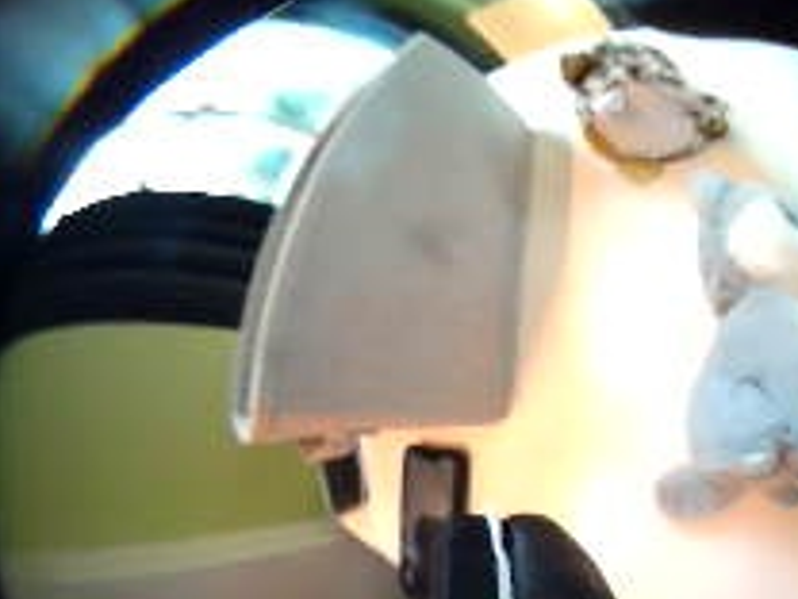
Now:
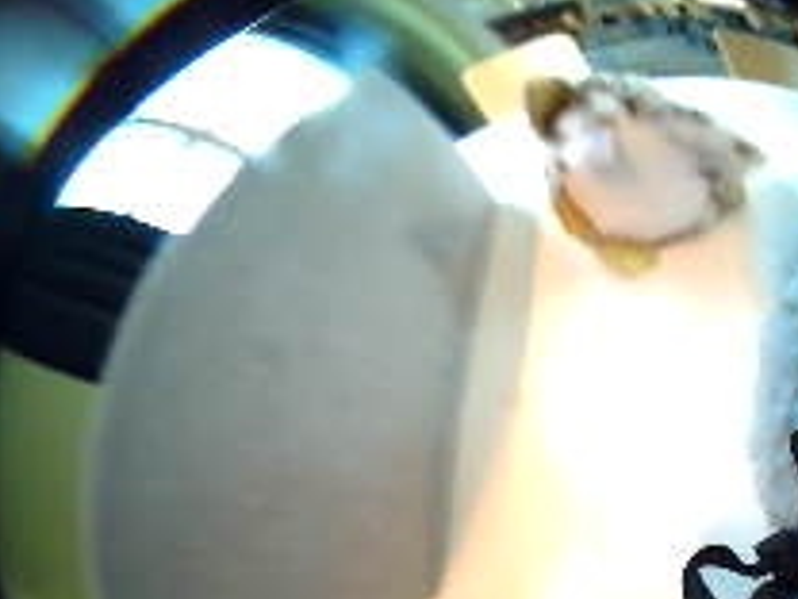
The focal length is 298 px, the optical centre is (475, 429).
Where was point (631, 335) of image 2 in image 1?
[642, 224]
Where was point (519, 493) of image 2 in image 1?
[566, 334]
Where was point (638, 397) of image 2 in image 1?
[648, 264]
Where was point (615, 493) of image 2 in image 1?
[634, 327]
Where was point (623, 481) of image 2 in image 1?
[639, 319]
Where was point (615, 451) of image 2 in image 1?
[633, 299]
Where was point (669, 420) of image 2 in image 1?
[670, 278]
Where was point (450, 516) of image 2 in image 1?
[514, 359]
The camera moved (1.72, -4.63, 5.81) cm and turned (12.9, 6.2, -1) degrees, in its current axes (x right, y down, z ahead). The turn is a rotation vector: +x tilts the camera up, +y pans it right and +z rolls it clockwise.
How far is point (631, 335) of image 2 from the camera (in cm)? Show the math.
In image 1: (642, 224)
Lens distortion: too large to triangulate
Depth: about 12.2 cm
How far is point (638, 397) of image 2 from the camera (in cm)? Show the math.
In image 1: (648, 264)
Lens distortion: too large to triangulate
Depth: about 11.5 cm
